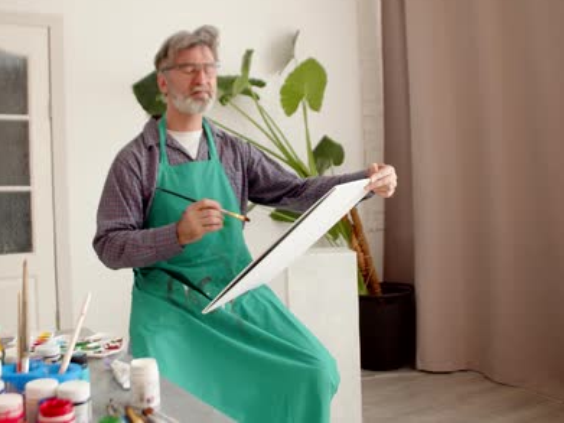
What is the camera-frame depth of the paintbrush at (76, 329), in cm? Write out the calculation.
Edges: (90, 292), (61, 374)
True size across the line of sight ≈ 14.7 cm
Size in the image = √((90 - 61)² + (374 - 292)²) = 87 px
Focal length ≈ 620 px
Distance = focal length · true size / size in the image = 620 · 14.7 / 87 = 104.8 cm
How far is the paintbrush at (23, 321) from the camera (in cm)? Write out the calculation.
Edges: (23, 259), (23, 371)
True size across the line of sight ≈ 20.3 cm
Size in the image = 371 - 259 = 112 px
Distance = focal length · true size / size in the image = 620 · 20.3 / 112 = 112.4 cm
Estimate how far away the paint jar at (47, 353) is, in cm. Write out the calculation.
Edges: (35, 353), (62, 353)
True size across the line of sight ≈ 5.3 cm
Size in the image = 62 - 35 = 27 px
Distance = focal length · true size / size in the image = 620 · 5.3 / 27 = 121.7 cm
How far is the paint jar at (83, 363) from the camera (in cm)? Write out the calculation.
Edges: (78, 352), (82, 379)
True size across the line of sight ≈ 6.0 cm
Size in the image = √((82 - 78)² + (379 - 352)²) = 27 px
Distance = focal length · true size / size in the image = 620 · 6.0 / 27 = 137.8 cm
